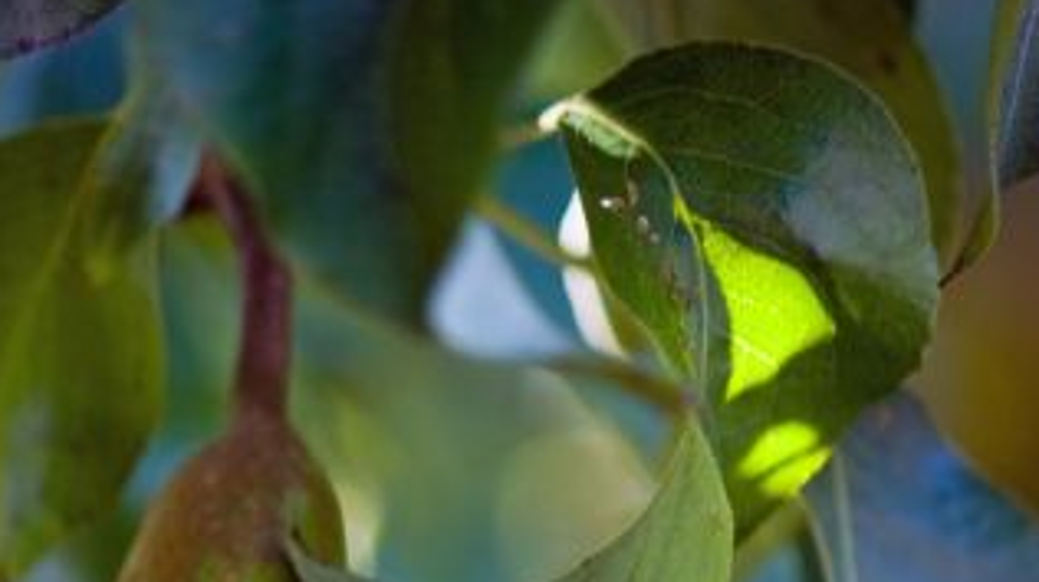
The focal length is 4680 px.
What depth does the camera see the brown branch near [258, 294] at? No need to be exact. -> 42 centimeters
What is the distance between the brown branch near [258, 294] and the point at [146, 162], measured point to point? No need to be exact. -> 2 centimeters
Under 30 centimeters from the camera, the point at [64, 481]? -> no
